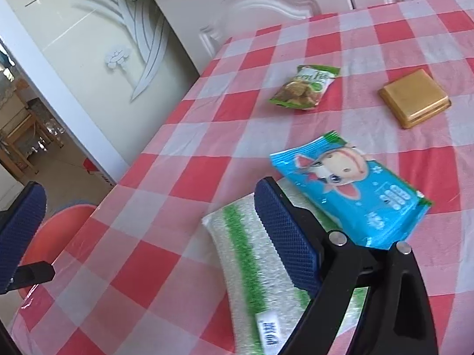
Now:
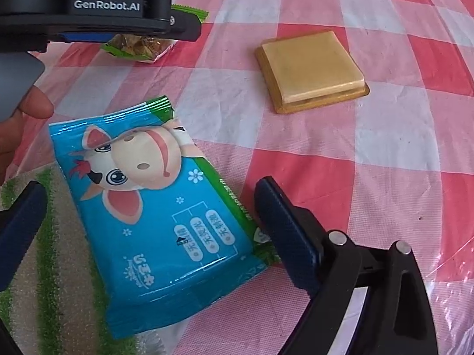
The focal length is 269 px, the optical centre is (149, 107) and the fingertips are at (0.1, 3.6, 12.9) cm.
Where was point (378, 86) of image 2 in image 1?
[456, 99]
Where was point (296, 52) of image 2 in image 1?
[406, 87]
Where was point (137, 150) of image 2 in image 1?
[338, 162]
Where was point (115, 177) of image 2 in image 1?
[334, 178]
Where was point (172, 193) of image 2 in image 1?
[369, 181]
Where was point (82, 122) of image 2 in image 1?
[286, 153]
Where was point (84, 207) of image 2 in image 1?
[328, 197]
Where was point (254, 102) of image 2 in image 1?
[389, 125]
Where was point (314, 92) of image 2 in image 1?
[422, 110]
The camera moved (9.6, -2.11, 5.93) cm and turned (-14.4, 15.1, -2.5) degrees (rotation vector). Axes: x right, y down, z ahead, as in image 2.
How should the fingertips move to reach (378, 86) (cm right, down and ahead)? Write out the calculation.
In image 1: (456, 99)
Lens distortion: too large to triangulate
Depth by eye ≈ 11.8 cm
Right of the camera ≈ 13.8 cm
Down from the camera ≈ -1.3 cm
From the fingertips = (right, down, depth) − fingertips = (13.8, -1.3, 11.8) − (0.1, 3.6, 12.9) = (13.7, -4.9, -1.1) cm
Between the fingers? no
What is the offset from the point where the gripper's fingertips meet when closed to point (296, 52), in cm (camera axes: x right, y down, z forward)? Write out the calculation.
In image 1: (406, 87)
Lens distortion: too large to triangulate
Depth by eye ≈ 15.0 cm
Right of the camera ≈ 9.4 cm
Down from the camera ≈ -3.5 cm
From the fingertips = (right, down, depth) − fingertips = (9.4, -3.5, 15.0) − (0.1, 3.6, 12.9) = (9.3, -7.1, 2.1) cm
Between the fingers? no
